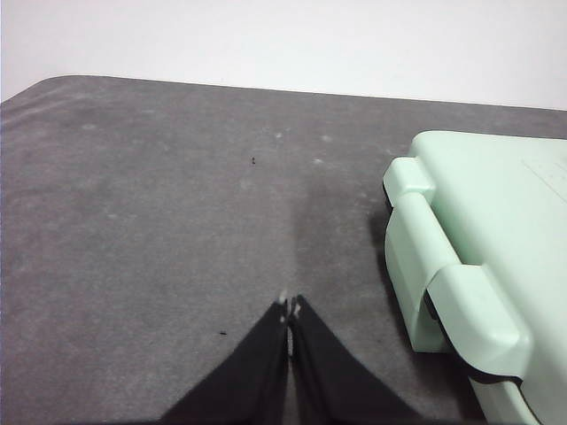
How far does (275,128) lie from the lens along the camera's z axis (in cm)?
54.1

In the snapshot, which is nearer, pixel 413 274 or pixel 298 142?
pixel 413 274

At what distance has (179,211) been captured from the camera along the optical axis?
0.36 meters

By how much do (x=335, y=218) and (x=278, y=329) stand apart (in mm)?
280

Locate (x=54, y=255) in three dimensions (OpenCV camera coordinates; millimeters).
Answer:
(-176, 32, 302)

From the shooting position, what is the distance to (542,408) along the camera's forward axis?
161 mm

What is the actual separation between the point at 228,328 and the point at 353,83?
1.782 feet

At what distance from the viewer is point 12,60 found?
648 millimetres

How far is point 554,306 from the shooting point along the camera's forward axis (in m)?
0.17

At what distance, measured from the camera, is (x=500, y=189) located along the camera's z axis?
0.838 ft

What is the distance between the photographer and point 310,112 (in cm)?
60.6

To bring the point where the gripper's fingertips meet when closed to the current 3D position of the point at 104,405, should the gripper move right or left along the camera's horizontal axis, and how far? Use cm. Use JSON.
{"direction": "left", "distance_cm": 9.8}

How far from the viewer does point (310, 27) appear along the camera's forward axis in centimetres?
63.7

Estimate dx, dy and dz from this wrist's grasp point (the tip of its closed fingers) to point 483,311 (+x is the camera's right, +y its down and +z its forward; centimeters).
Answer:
(8.4, 1.4, 5.4)

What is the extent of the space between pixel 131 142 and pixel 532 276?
0.42 meters

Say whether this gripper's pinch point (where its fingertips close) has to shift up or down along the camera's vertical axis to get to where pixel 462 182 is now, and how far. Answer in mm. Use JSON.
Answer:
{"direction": "up", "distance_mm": 49}

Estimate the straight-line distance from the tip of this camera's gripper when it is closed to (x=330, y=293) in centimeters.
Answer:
17.3

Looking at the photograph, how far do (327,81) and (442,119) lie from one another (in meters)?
0.20

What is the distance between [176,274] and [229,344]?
74mm

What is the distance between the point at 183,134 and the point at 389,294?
1.092ft

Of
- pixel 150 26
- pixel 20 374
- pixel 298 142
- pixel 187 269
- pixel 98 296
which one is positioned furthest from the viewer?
pixel 150 26

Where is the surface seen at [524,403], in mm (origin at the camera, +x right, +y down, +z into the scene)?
(99, 81, 172)

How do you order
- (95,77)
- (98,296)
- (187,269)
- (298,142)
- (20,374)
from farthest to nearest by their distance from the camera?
(95,77) > (298,142) > (187,269) > (98,296) > (20,374)

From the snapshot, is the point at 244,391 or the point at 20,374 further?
the point at 20,374

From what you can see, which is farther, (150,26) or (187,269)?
(150,26)

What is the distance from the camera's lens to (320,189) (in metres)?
0.41

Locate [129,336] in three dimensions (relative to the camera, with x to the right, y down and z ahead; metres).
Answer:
(-0.098, 0.076, 0.248)
